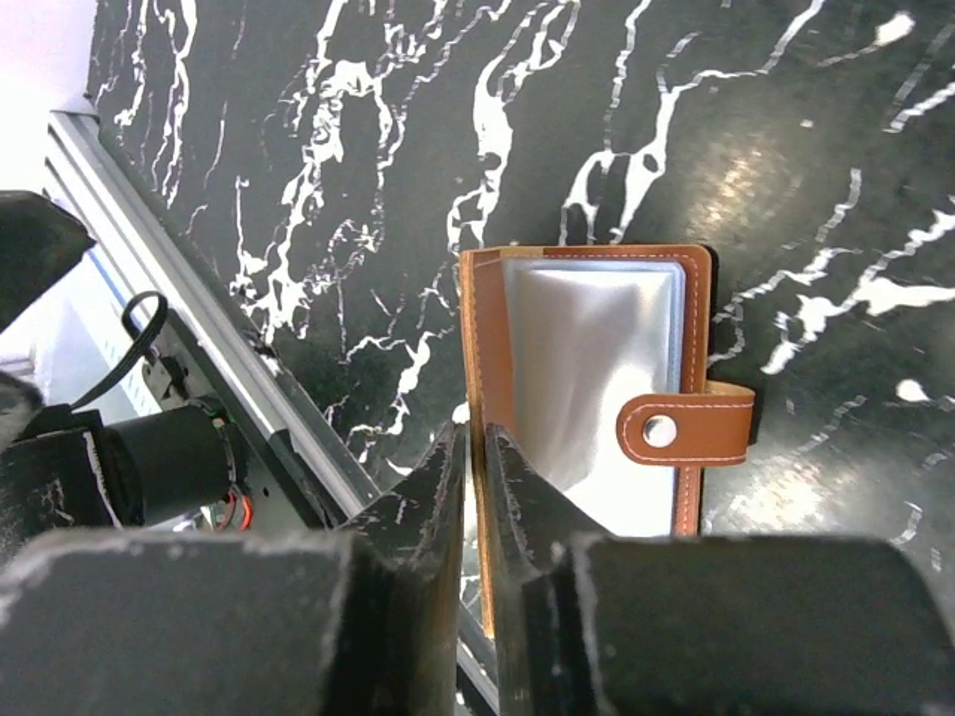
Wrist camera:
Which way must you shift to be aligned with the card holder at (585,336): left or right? Right
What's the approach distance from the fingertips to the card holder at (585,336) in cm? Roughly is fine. Roughly 4 centimetres
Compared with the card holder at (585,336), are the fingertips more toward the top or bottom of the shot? Bottom
